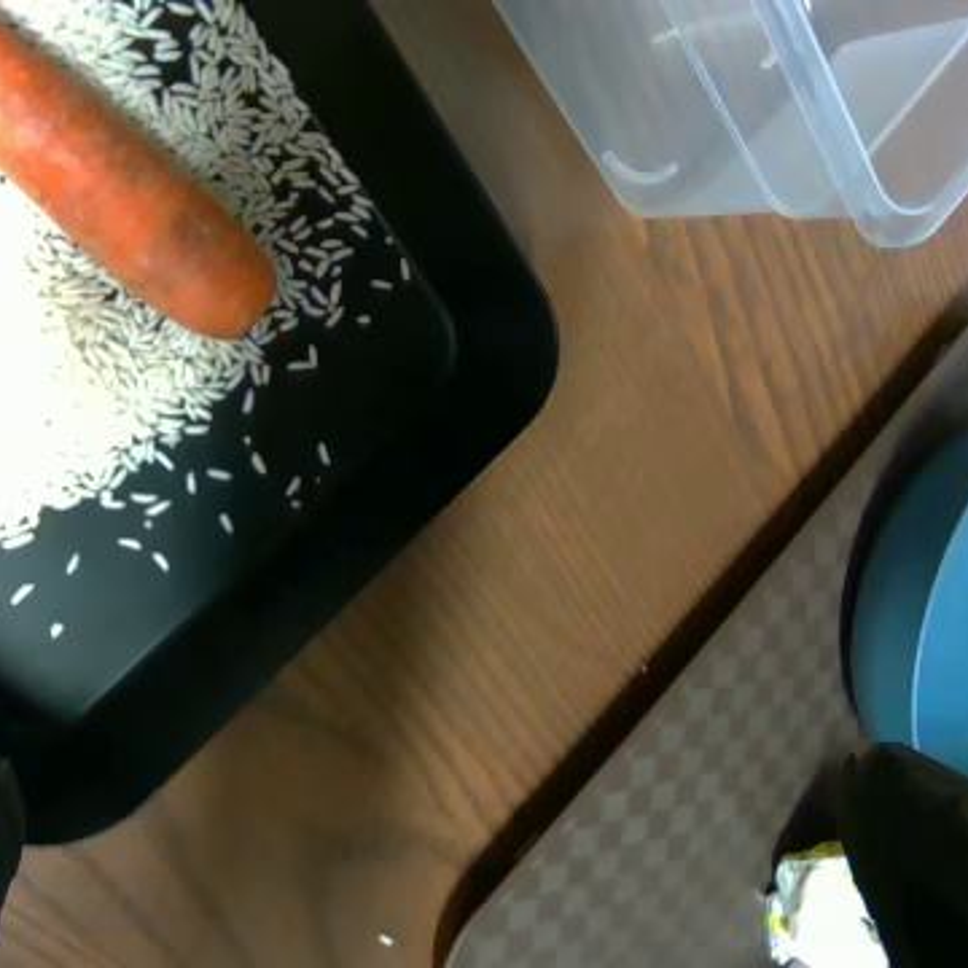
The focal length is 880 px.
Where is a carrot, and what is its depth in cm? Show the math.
Location: (138, 213)
Endpoints: (15, 181), (96, 91)
Span in pixels = √((96 - 15)² + (181 - 91)²) = 121 px
Real span ≈ 2.7 cm
Depth = focal length · real span / span in pixels = 880 · 2.7 / 121 = 19.6 cm
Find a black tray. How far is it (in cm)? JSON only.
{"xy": [95, 721], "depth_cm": 23.0}
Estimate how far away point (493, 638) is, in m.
0.296
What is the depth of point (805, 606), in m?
0.361
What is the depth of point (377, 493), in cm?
24.8
